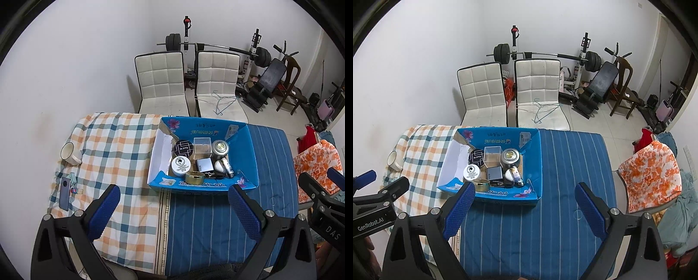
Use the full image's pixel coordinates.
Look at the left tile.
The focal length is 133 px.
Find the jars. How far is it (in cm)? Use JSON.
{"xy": [181, 165], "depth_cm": 45.7}
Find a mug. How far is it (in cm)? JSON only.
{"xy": [70, 154], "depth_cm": 48.8}
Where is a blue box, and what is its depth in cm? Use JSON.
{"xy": [248, 150], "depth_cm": 41.8}
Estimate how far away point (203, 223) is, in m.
0.40
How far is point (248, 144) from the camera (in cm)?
42.9
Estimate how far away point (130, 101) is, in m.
1.15
